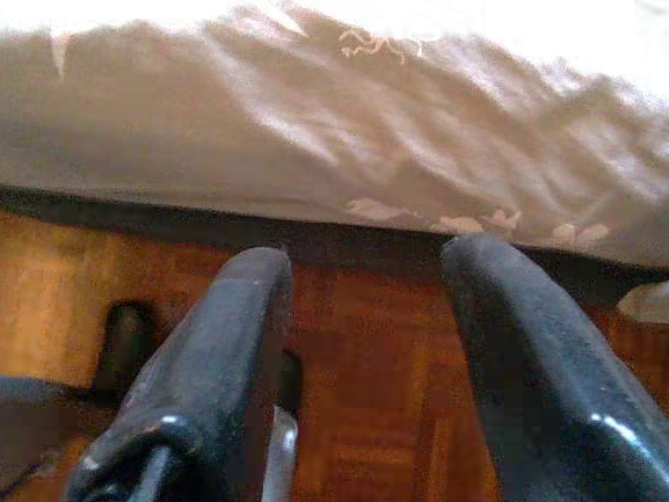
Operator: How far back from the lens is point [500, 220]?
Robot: 28.9 centimetres
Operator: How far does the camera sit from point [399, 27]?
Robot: 23.7 centimetres
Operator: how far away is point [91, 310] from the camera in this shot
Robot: 65.4 centimetres
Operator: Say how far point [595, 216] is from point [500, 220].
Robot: 5.6 centimetres
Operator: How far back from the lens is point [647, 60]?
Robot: 22.5 centimetres
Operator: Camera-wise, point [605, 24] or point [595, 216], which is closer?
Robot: point [605, 24]
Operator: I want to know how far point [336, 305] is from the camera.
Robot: 68.2 centimetres
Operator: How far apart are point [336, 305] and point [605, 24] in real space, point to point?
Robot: 51.2 centimetres
